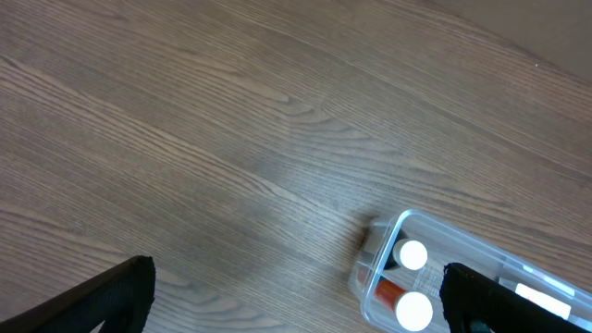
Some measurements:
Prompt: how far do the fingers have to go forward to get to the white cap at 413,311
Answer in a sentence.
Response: In the gripper's forward direction, the gap from the tips to the white cap at 413,311 measures 11.9 cm.

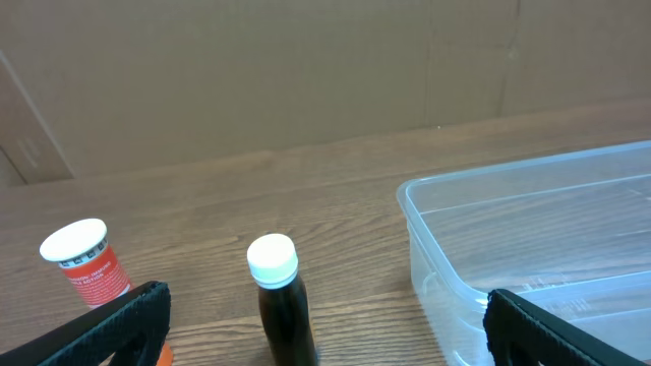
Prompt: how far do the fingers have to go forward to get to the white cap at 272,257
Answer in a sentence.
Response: In the gripper's forward direction, the gap from the tips to the white cap at 272,257 measures 7.5 cm.

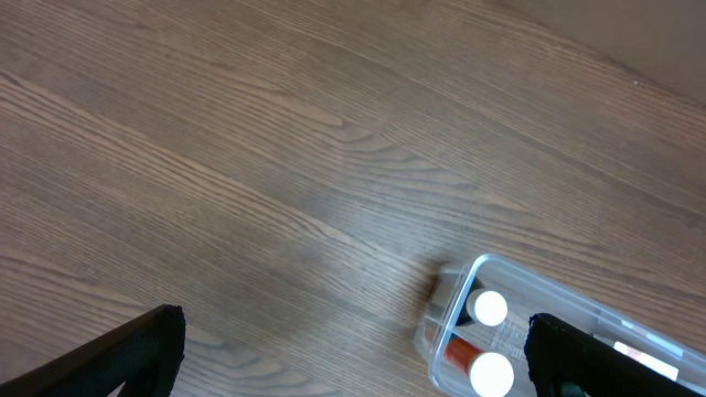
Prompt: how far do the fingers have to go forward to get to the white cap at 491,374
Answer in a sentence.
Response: In the gripper's forward direction, the gap from the tips to the white cap at 491,374 measures 11.8 cm.

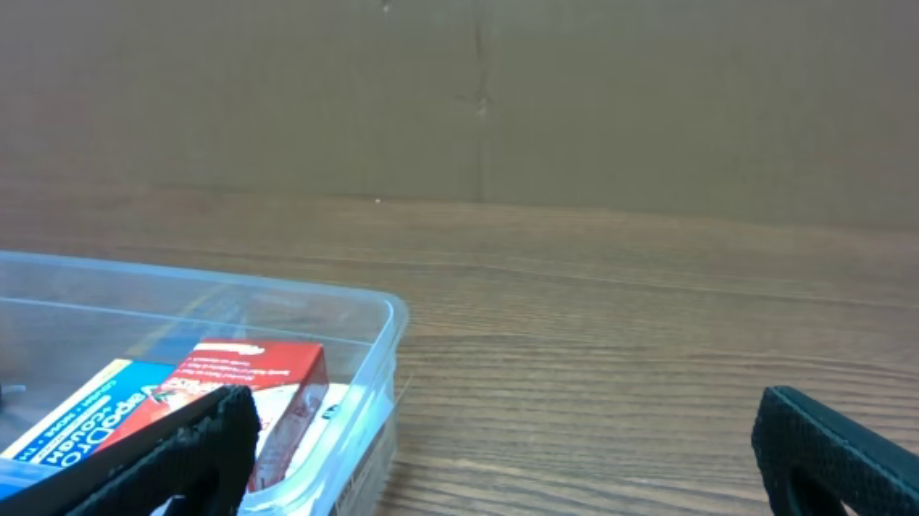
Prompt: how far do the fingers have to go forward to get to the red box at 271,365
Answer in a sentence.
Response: In the gripper's forward direction, the gap from the tips to the red box at 271,365 measures 14.5 cm.

